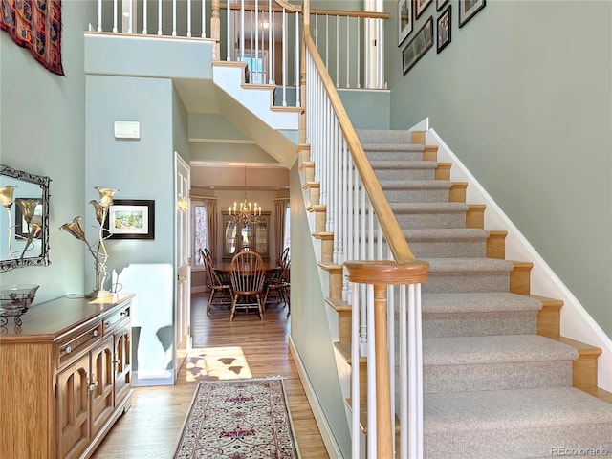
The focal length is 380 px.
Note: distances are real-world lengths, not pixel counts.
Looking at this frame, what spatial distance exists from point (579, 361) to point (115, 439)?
8.96 feet

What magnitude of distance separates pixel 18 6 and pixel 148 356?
2666 millimetres

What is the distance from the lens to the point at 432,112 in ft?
11.8

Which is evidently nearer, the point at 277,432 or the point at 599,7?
the point at 599,7

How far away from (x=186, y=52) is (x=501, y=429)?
11.2 feet

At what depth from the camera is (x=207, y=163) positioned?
5027 millimetres

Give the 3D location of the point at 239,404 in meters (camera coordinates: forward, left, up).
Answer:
(2.92, 0.51, -1.35)

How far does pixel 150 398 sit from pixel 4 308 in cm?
157

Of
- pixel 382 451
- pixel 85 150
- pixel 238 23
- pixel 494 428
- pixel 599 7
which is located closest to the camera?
pixel 382 451

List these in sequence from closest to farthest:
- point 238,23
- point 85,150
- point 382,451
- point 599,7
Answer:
point 382,451 < point 599,7 < point 85,150 < point 238,23

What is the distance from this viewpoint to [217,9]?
10.5ft

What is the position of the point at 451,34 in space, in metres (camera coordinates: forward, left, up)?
(3.25, -1.25, 1.67)

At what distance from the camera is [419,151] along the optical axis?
3568 millimetres

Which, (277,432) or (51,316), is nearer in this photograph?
(51,316)

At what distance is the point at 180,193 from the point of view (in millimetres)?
3838

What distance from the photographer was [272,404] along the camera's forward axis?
291 centimetres

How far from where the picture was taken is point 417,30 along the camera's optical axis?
3828 millimetres

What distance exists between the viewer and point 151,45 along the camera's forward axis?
3.23 m

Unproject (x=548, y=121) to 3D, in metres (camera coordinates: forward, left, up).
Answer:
(2.22, -1.42, 0.63)

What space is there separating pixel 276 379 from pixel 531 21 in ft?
10.8

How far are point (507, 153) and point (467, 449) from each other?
1.91 meters

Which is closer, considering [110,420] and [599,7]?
[599,7]

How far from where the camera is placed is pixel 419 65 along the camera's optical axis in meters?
3.80
